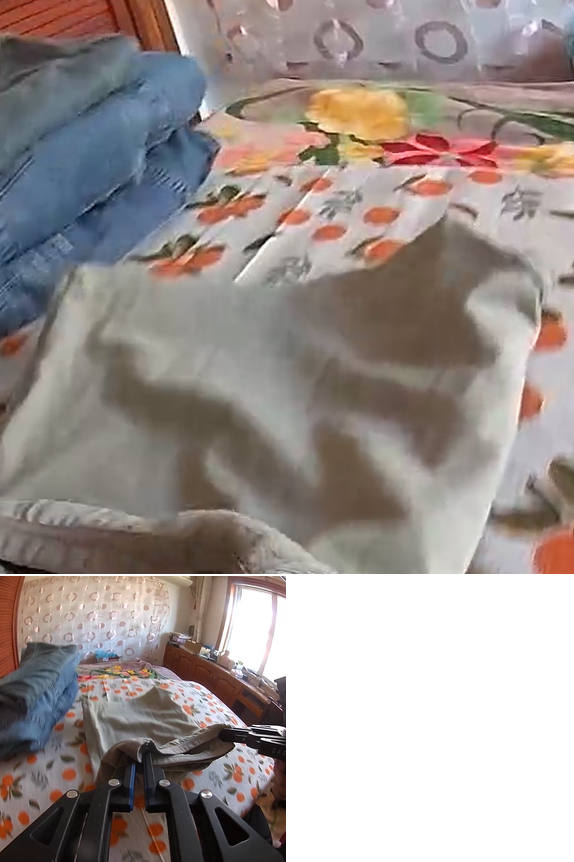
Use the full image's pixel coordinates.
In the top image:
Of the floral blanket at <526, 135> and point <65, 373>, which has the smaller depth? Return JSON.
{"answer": "point <65, 373>"}
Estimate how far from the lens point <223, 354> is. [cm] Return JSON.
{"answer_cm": 28.4}
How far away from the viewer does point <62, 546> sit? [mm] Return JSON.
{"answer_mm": 151}
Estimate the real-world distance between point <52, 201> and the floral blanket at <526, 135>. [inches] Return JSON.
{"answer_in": 37.2}
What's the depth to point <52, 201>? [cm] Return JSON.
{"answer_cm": 37.1}
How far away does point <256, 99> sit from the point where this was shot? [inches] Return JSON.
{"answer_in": 56.5}
